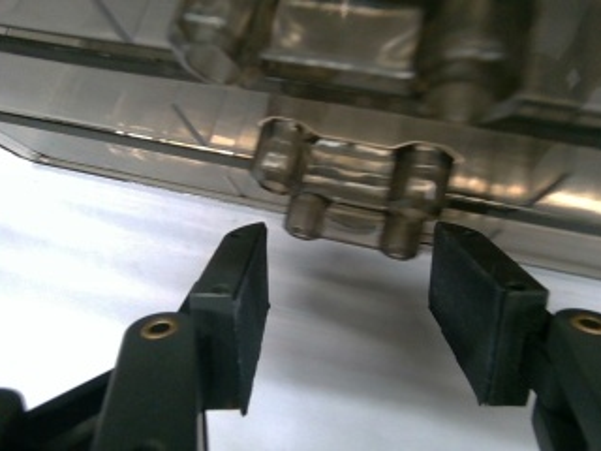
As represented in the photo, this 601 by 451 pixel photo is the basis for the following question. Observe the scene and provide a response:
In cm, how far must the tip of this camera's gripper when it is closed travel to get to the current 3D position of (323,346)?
2.9

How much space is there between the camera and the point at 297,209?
9.0 cm

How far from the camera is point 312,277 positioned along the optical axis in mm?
122

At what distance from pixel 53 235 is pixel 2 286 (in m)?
0.02

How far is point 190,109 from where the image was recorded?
0.08 metres

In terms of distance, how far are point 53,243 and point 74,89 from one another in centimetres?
7.2

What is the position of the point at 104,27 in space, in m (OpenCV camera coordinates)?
(-0.029, -0.029, 0.061)

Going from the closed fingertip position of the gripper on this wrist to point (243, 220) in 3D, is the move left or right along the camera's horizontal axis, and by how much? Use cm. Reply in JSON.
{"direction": "left", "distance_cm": 3.1}

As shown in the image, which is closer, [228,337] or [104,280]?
[228,337]

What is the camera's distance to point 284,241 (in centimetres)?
12.6

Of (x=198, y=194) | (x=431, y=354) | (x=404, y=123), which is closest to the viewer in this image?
(x=404, y=123)

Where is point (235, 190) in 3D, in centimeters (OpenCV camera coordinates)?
(-1.8, -1.0, 11.6)

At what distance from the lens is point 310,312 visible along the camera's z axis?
0.390 ft

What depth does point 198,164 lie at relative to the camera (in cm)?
10.0

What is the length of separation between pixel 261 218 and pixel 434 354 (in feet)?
0.21

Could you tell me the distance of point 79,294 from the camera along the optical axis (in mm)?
130

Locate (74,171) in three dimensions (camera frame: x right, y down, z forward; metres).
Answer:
(-0.078, -0.018, 0.143)

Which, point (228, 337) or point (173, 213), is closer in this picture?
point (228, 337)

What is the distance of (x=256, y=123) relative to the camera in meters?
0.08

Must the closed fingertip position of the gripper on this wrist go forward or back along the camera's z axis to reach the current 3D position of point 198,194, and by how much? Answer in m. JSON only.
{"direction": "forward", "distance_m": 0.021}

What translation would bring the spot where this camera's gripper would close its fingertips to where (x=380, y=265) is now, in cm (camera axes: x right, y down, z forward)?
(1.0, 0.5, 0.8)

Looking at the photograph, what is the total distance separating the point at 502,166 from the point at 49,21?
76mm

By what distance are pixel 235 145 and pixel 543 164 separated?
5.9 cm

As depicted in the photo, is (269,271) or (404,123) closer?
(404,123)

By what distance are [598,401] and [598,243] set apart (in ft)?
0.14

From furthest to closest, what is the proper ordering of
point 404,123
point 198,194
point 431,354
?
point 198,194, point 431,354, point 404,123

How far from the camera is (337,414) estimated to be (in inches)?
4.35
